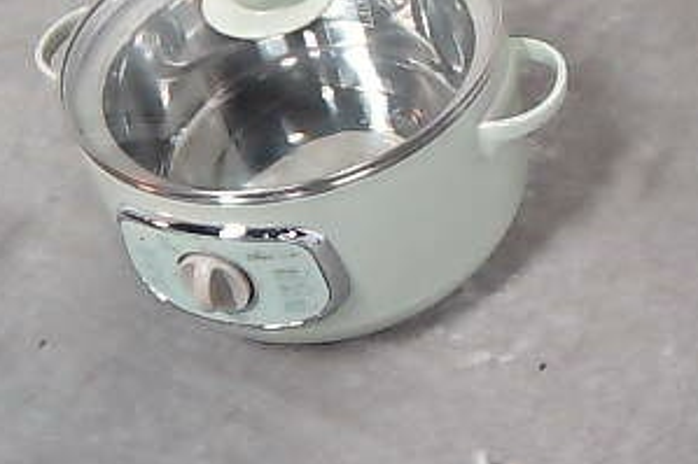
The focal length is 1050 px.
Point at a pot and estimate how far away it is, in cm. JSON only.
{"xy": [297, 145], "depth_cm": 66.3}
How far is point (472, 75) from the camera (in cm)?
52.9
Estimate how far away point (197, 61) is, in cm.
62.0
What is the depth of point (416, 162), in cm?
50.3
